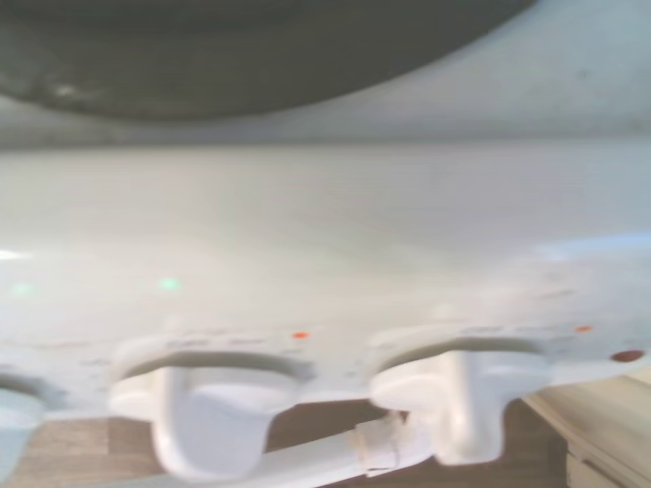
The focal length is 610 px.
* **pixel (x=398, y=171) camera distance:** 0.114 metres
* **the red light near (x=627, y=355) camera range:** 0.174 metres
* **distance from the red light near (x=627, y=355) to pixel (x=398, y=171):** 0.103 metres
